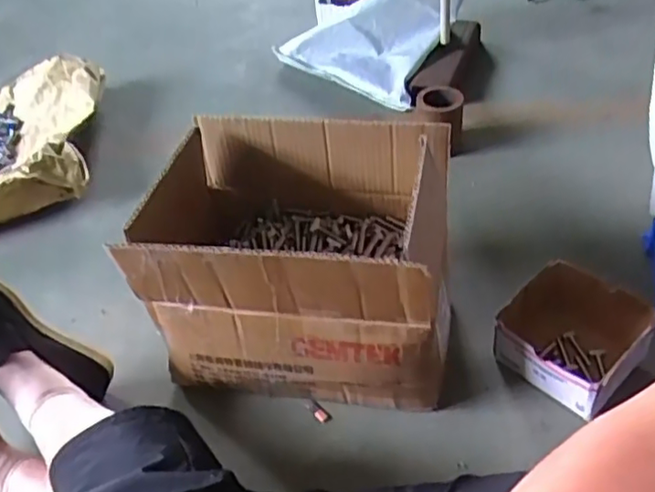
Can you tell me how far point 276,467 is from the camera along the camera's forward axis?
0.72 m

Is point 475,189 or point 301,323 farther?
point 475,189

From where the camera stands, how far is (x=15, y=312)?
2.474ft

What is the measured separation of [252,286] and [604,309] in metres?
0.46

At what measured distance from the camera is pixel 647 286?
0.94m

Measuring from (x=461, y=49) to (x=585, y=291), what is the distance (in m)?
0.78

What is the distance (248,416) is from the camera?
776 mm

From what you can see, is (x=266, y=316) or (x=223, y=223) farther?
(x=223, y=223)

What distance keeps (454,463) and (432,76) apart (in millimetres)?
806

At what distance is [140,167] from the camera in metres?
1.21

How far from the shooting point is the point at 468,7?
1.34m

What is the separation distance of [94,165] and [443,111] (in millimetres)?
660

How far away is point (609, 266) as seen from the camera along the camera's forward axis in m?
0.96

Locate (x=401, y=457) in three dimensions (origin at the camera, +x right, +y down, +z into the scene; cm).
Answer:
(8.8, 25.1, 72.3)

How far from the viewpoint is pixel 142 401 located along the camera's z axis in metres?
0.83

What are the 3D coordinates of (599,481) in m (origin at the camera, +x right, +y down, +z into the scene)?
(0.146, 0.126, 0.319)

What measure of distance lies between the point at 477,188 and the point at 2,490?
76.3 centimetres

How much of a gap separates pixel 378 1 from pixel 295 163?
1.992 ft

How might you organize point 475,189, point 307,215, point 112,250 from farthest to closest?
point 475,189 > point 307,215 > point 112,250

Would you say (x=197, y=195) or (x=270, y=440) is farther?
(x=197, y=195)

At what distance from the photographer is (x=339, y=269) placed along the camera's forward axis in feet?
1.95

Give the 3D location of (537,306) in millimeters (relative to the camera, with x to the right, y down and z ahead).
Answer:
(269, 78, 769)

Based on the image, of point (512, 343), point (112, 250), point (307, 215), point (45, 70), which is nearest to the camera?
point (112, 250)
